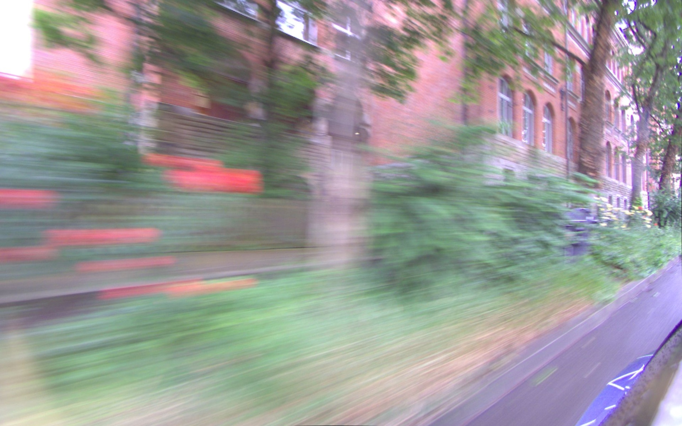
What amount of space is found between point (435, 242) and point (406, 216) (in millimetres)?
430

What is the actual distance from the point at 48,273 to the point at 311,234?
215 inches

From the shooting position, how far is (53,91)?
5.46 metres

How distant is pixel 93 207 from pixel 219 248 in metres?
2.02

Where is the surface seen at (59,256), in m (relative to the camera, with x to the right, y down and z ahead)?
(-3.89, 0.64, 4.95)

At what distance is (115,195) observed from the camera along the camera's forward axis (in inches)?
217

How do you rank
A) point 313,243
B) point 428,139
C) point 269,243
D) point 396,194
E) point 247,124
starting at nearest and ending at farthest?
point 428,139 → point 396,194 → point 269,243 → point 313,243 → point 247,124

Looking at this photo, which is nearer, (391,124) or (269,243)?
(391,124)

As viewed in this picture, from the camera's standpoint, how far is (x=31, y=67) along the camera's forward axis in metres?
1.60

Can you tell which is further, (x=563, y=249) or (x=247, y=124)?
(x=247, y=124)

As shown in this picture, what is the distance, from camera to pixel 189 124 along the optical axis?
13.6 m

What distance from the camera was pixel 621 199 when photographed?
30.9 m

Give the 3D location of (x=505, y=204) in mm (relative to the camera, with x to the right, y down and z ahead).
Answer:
(2655, -65, 5530)

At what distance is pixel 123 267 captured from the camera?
545 centimetres

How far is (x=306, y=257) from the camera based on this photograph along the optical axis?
7.74 metres

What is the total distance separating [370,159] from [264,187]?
3.45 metres

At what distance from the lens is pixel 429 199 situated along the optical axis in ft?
13.5

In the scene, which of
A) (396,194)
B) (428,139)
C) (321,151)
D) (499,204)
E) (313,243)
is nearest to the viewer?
(428,139)

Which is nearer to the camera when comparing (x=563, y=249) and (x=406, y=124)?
(x=406, y=124)

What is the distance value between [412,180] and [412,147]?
0.54 m

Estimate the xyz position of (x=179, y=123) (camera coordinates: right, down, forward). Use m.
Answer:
(-5.93, -3.12, 13.35)

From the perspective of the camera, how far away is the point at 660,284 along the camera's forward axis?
24.3ft

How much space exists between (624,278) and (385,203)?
6095 millimetres
